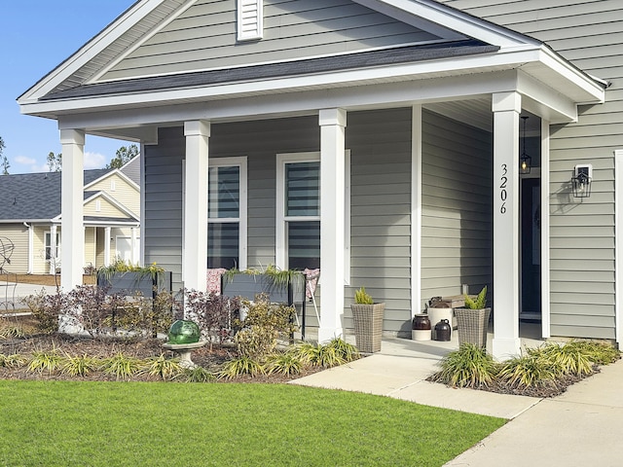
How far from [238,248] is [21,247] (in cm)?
2356

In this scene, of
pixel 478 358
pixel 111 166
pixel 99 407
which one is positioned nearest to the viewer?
pixel 99 407

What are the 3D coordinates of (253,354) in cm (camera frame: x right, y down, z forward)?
(-61, 129, 838)

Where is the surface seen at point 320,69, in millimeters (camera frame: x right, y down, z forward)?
(107, -1895, 9133)

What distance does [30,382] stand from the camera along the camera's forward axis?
25.5 feet

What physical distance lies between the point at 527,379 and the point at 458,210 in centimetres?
475

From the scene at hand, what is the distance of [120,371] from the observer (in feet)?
26.6

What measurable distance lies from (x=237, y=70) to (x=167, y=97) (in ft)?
3.26

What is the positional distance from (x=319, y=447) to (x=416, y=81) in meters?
4.80

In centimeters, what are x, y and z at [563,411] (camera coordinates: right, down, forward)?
(213, 150, 670)

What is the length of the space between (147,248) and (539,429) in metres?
8.55

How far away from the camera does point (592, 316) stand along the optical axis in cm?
1021

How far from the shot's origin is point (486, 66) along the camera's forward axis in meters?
8.20

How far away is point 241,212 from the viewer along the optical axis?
12172mm

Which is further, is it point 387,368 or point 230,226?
point 230,226

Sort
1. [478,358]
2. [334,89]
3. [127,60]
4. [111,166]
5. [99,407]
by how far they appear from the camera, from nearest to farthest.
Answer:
[99,407] < [478,358] < [334,89] < [127,60] < [111,166]

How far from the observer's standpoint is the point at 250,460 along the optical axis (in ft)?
17.1

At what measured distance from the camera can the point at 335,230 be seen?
9383 millimetres

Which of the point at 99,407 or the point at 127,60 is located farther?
the point at 127,60

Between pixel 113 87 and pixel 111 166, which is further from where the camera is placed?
pixel 111 166

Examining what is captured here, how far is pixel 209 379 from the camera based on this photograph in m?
7.87

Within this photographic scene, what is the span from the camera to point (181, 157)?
12.9 metres

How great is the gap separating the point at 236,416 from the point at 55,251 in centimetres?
2841
